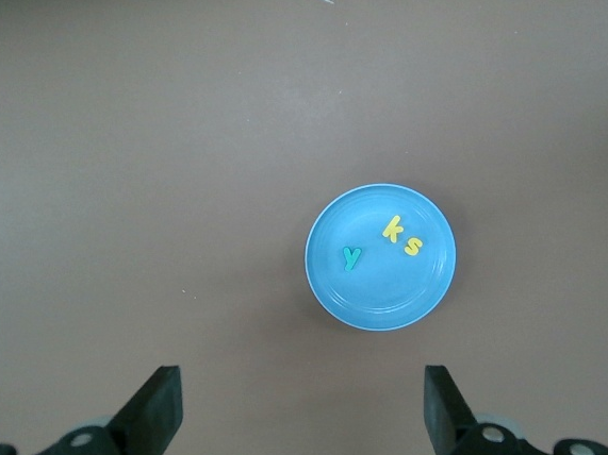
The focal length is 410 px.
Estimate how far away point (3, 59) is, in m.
0.523
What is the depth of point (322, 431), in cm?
59.6
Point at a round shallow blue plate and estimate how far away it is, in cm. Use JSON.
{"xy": [377, 281], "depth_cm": 55.9}
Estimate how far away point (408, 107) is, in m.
0.538
